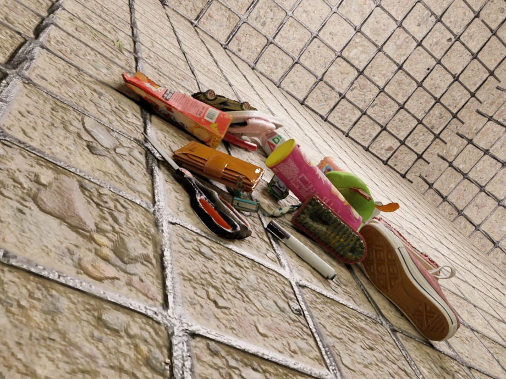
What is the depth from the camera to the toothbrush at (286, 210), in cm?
93.0
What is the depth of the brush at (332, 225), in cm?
90.0
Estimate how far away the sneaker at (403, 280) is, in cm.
90.1
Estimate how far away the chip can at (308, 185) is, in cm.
95.2
